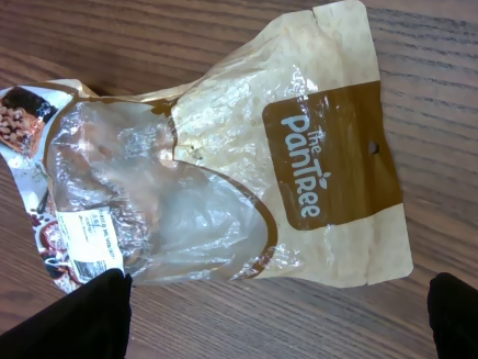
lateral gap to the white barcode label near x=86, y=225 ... Left: 11.6 centimeters.
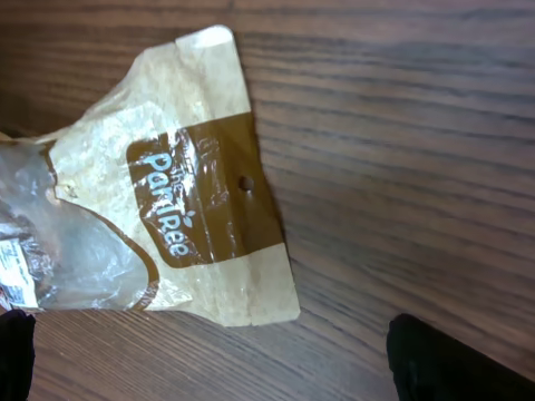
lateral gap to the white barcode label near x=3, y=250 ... Left: 13.8 centimeters.
